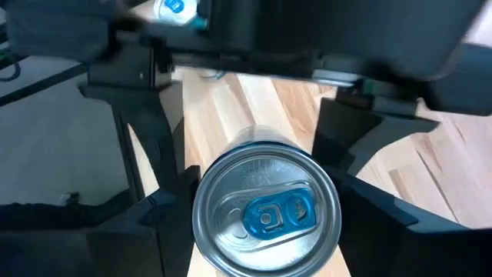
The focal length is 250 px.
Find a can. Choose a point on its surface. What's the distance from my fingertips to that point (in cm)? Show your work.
Where the fingertips would meet: at (269, 180), depth ≈ 10.9 cm
Can: at (267, 215), depth ≈ 9.1 cm
Ahead = object depth - fingertip depth = 9.1 - 10.9 = -1.8 cm
Right of the fingertips ≈ -0.3 cm
Down from the fingertips ≈ 1.0 cm
Distance = sqrt(ahead^2 + right^2 + down^2) = sqrt((-1.8)^2 + (-0.3)^2 + 1.0^2) = 2.1 cm
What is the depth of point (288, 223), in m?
0.09
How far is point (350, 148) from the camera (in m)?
0.12
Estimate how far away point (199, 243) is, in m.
0.09
